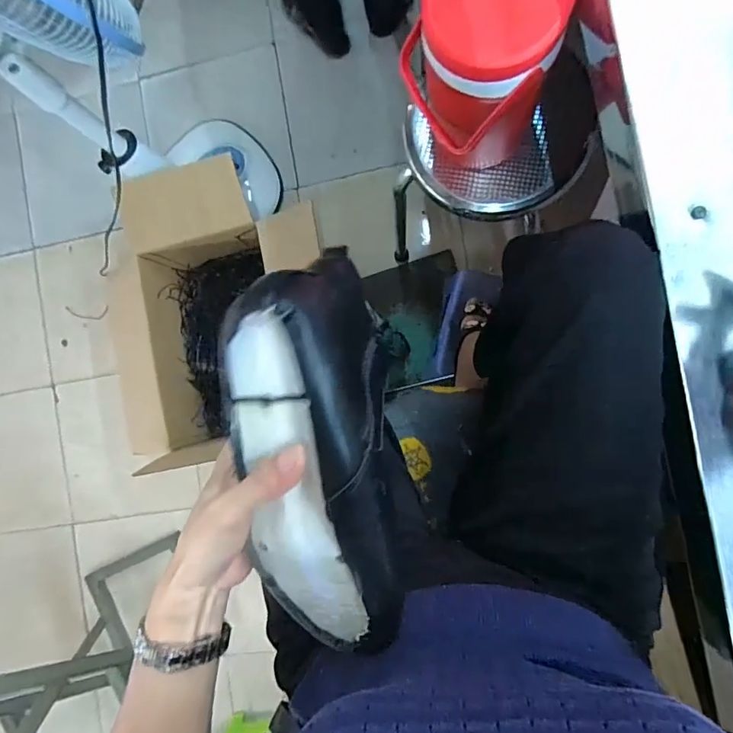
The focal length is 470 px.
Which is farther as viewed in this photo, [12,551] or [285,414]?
[12,551]

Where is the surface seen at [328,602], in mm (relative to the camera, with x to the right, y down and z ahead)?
(-25, 155, 308)

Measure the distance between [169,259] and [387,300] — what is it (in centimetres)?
52.3

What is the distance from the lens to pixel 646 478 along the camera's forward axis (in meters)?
0.402

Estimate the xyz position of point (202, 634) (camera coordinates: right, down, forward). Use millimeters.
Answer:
(-104, 170, 298)

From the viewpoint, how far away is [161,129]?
128.1cm

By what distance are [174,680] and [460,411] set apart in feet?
1.177

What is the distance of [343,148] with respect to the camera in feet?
4.036

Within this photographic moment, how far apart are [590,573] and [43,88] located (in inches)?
39.19

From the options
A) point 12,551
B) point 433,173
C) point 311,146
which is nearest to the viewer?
point 433,173

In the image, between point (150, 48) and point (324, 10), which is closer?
point (324, 10)

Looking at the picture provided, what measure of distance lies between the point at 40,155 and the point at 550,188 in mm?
1450

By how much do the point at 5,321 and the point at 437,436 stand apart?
4.748ft

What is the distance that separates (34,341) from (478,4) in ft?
4.733

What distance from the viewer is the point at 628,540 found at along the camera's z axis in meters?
0.395

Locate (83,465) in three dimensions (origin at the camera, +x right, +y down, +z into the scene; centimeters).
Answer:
(-82.5, 29.0, 136.8)

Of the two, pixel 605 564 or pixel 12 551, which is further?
pixel 12 551

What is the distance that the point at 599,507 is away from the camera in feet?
1.298

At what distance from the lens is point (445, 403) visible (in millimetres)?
539

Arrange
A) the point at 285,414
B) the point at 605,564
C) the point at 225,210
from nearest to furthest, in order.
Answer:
1. the point at 285,414
2. the point at 605,564
3. the point at 225,210

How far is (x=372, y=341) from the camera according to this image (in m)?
0.353

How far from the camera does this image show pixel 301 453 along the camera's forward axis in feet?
0.864

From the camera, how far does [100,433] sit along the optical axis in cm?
138.4
